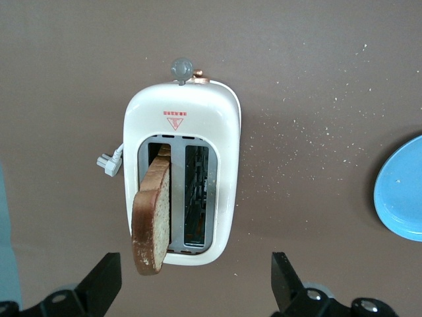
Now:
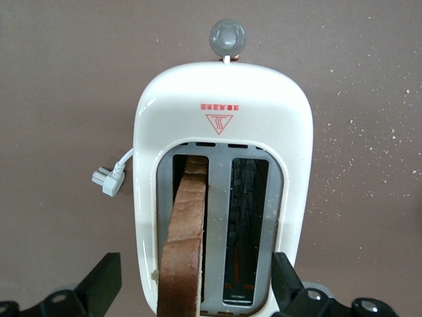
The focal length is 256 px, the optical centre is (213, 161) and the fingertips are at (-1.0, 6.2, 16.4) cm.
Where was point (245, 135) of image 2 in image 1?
[191, 130]
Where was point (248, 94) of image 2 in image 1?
[193, 105]
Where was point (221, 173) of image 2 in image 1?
[178, 155]
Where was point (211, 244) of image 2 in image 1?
[175, 202]
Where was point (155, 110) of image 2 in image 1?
[136, 114]
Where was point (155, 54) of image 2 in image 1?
[145, 68]
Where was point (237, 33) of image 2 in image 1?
[186, 66]
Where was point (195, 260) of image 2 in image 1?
[153, 200]
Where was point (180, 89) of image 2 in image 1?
[151, 101]
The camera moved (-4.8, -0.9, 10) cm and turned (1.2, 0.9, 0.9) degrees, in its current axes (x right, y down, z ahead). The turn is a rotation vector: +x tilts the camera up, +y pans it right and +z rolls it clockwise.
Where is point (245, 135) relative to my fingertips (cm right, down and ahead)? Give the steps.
Same point in image 1: (191, 130)
Lens distortion: small
Without the rotation = (191, 130) rotated by (-1.2, -0.9, -0.9) degrees = (187, 136)
Disparity in x = 187 - 245 = -58 px
Pixels from centre = 187 - 213 = -26 px
Depth = (focal length * move right - pixels from centre * move ahead) / disparity = (256 * (-4.8) - (-26) * 10) / (-58) = (-1228.8 - (-260)) / (-58) = -968.8 / (-58) = 16.7 cm
Right of the camera = (x - centre x) * depth / focal length = (245 - 213) * 16.7 / 256 = 2.1 cm
Down from the camera = (y - centre y) * depth / focal length = (135 - 161) * 16.7 / 256 = -1.7 cm
Offset = (right, down, depth) - fingertips = (2.1, -1.7, 16.7) - (-1.0, 6.2, 16.4) = (3.1, -7.9, 0.3) cm
If I closed now, would that point be between the fingertips? no
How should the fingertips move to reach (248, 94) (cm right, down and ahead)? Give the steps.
Same point in image 1: (193, 105)
Lens distortion: small
Without the rotation = (193, 105) rotated by (-1.2, -0.9, -0.9) degrees = (188, 111)
Disparity in x = 188 - 248 = -60 px
Pixels from centre = 188 - 213 = -25 px
Depth = (focal length * move right - pixels from centre * move ahead) / disparity = (256 * (-4.8) - (-25) * 10) / (-60) = (-1228.8 - (-250)) / (-60) = -978.8 / (-60) = 16.3 cm
Right of the camera = (x - centre x) * depth / focal length = (248 - 213) * 16.3 / 256 = 2.2 cm
Down from the camera = (y - centre y) * depth / focal length = (94 - 161) * 16.3 / 256 = -4.3 cm
Offset = (right, down, depth) - fingertips = (2.2, -4.3, 16.3) - (-1.0, 6.2, 16.4) = (3.2, -10.5, -0.1) cm
If I closed now, would that point be between the fingertips? no
